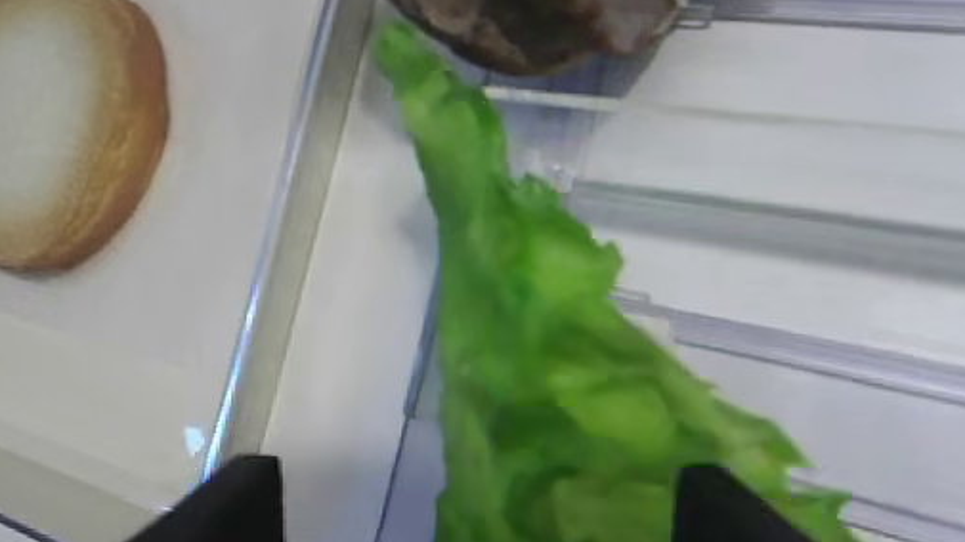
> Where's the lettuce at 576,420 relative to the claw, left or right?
right
